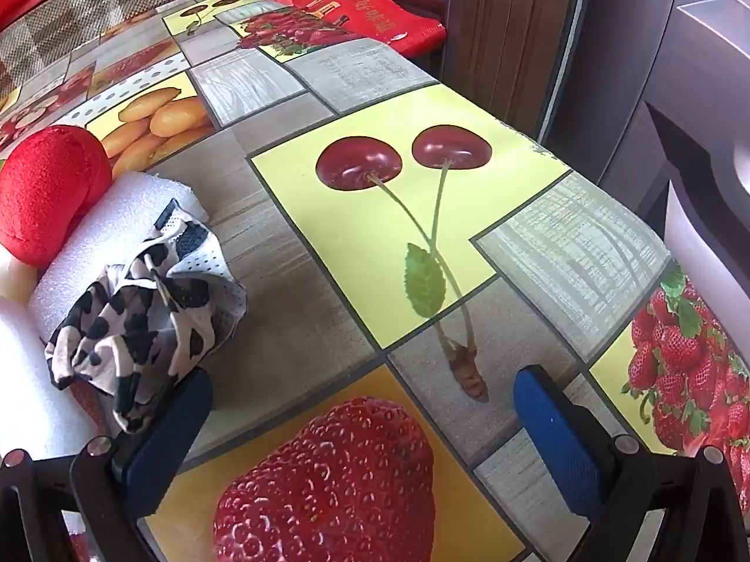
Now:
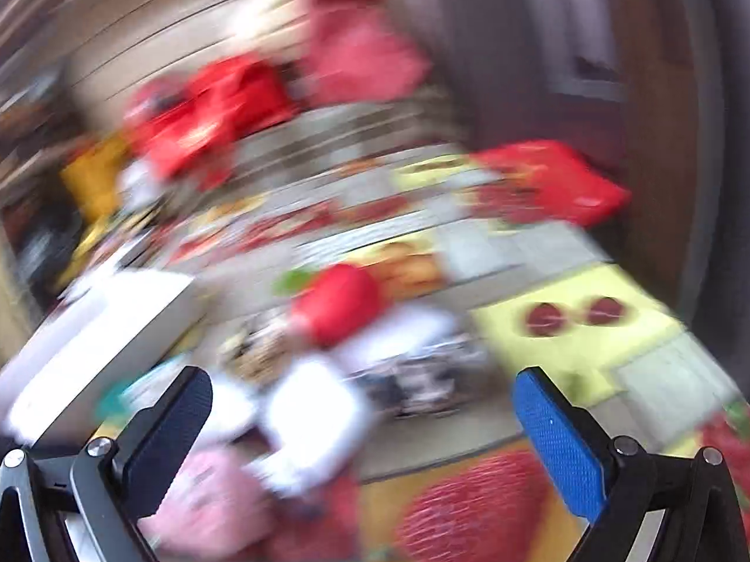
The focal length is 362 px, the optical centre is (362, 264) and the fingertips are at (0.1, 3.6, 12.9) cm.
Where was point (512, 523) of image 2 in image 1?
[394, 521]
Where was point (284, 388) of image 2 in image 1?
out of view
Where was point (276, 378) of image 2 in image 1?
out of view
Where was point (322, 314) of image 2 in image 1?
[12, 223]
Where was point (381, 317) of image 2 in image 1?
[101, 204]
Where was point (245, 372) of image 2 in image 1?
out of view
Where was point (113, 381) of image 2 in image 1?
out of view
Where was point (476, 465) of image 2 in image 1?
[302, 431]
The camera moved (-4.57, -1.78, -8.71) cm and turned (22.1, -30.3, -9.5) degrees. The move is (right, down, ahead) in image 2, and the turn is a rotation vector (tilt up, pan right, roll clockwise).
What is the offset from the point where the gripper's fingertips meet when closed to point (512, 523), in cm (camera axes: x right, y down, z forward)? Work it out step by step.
In image 1: (394, 521)
Lens distortion: large, but it mostly cancels out here
With the camera's turn undone = (394, 521) rotated by (-22.1, 30.3, 9.5) degrees = (607, 992)
Disparity in y = 992 − 523 = 469 px
Pixels from centre = 992 − 264 = 728 px
Depth = (focal length × move down − pixels from centre × move ahead) / disparity = (362 × (-1.78) − 728 × (-8.71)) / 469 = (-644.36 − (-6340.88)) / 469 = 5696.52 / 469 = 12.1 cm
Right of the camera ≈ 6.7 cm
Down from the camera ≈ 11.7 cm
From the fingertips = (right, down, depth) − fingertips = (6.7, 11.7, 12.1) − (0.1, 3.6, 12.9) = (6.6, 8.1, -0.8) cm
Between the fingers? no
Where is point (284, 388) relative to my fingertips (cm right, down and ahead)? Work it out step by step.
In image 1: out of view, so can't triangulate
Depth ≈ 20.5 cm
Right of the camera ≈ -4.7 cm
Down from the camera ≈ 7.5 cm
From the fingertips = (right, down, depth) − fingertips = (-4.7, 7.5, 20.5) − (0.1, 3.6, 12.9) = (-4.8, 3.9, 7.6) cm
Between the fingers? no
